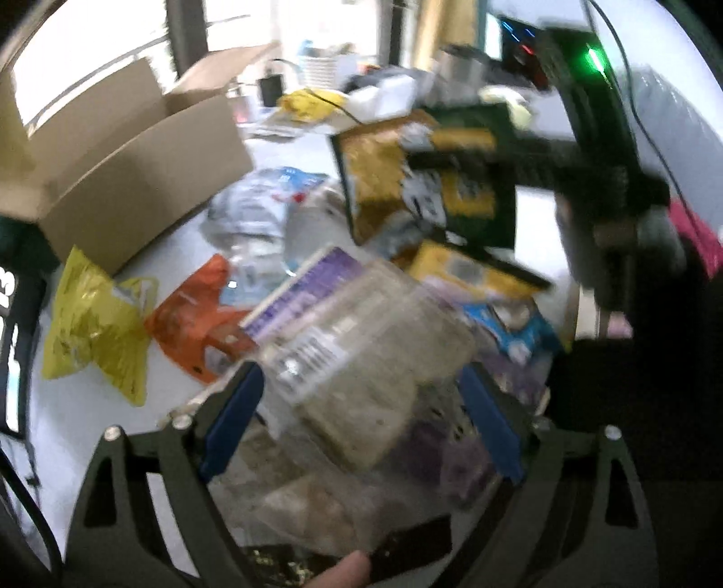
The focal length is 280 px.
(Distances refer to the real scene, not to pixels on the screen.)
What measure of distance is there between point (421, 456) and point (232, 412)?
0.11 m

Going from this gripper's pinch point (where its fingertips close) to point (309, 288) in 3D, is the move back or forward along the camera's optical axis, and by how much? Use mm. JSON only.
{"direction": "forward", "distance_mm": 66}

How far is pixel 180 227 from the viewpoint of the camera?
0.29 metres

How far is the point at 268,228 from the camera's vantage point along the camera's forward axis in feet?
0.77

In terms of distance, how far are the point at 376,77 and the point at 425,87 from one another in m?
0.10

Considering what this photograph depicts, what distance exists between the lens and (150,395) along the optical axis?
17.8 cm

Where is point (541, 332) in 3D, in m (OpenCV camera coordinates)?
(0.139, 0.030, 0.178)

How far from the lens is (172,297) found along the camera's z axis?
0.700 feet

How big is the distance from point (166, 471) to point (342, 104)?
493 mm

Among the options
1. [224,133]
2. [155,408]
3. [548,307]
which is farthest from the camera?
[224,133]

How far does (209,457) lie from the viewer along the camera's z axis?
6.1 centimetres

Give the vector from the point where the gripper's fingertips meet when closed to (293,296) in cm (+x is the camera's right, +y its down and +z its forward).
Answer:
(-4.7, -3.2, 6.3)

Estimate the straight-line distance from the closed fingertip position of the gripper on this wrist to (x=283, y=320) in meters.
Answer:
0.08

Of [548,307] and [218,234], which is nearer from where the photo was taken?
[548,307]

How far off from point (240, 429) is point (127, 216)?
25.3 centimetres

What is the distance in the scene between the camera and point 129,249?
0.21 metres

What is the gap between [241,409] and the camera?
89mm

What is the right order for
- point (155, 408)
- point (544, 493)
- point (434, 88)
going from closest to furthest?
point (544, 493) → point (155, 408) → point (434, 88)

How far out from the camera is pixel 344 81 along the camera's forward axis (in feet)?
1.42

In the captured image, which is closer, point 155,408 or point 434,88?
point 155,408

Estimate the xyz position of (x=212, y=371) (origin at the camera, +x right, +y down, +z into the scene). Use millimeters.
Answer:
(-106, 56, 173)

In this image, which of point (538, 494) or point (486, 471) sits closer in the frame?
point (538, 494)

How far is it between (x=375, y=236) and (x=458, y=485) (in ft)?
0.68

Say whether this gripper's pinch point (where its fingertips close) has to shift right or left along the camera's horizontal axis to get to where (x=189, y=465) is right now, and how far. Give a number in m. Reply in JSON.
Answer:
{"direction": "left", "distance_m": 0.044}

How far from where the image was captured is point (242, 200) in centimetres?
23.1

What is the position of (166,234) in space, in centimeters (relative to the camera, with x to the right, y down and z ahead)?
(-24.3, -7.2, 28.1)

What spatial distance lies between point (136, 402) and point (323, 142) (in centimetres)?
40.5
